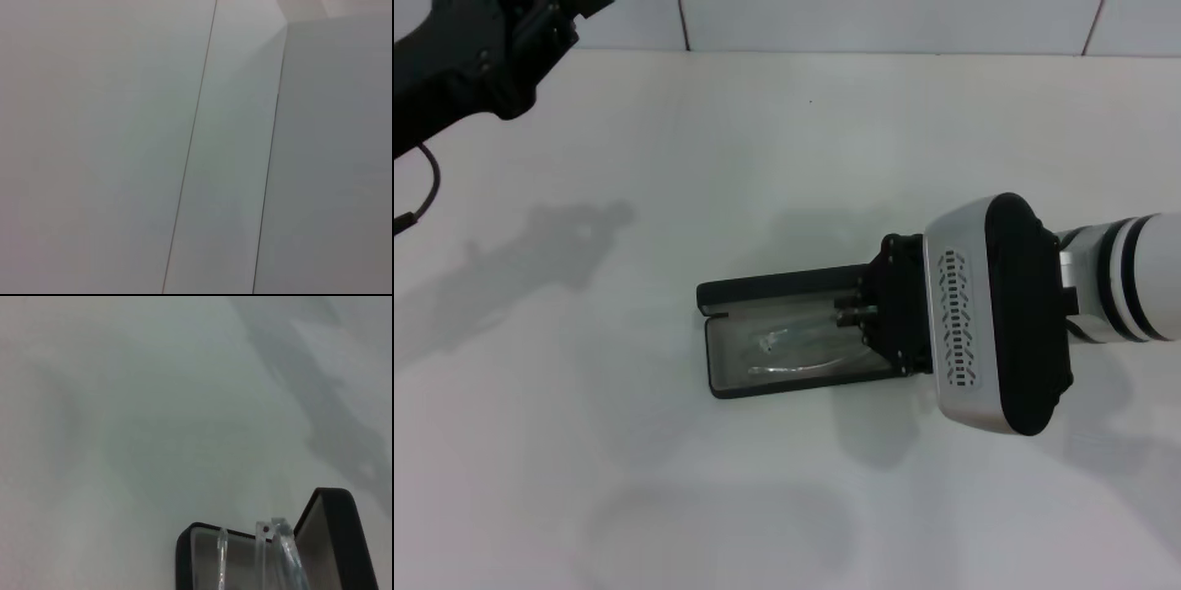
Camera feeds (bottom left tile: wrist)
more distant of the spot at pixel column 333, row 399 / the spot at pixel column 247, row 514	The spot at pixel column 333, row 399.
measured depth of the spot at pixel column 33, row 558	22 centimeters.
the spot at pixel column 76, row 441 distance to camera	27 centimeters.
the spot at pixel column 218, row 479 z-depth	31 centimeters.
proximity winner the spot at pixel column 33, row 317 vs the spot at pixel column 348, row 359	The spot at pixel column 33, row 317.
the spot at pixel column 33, row 317 / the spot at pixel column 76, row 441 distance	9 centimeters.
